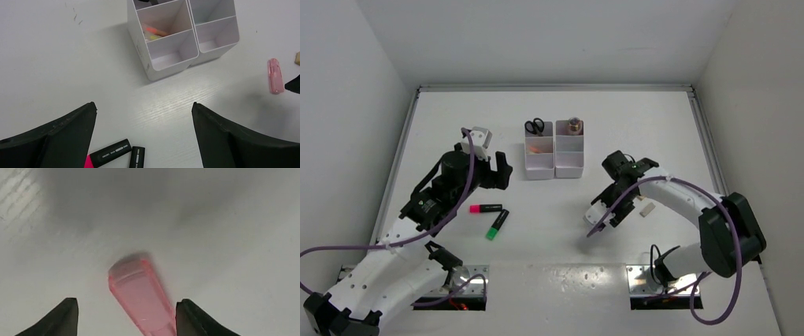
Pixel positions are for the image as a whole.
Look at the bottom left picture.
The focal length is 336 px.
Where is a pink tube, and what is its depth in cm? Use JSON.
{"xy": [147, 309], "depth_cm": 20.7}
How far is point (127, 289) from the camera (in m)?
0.20
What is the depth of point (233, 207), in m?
0.18
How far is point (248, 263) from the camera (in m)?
0.21
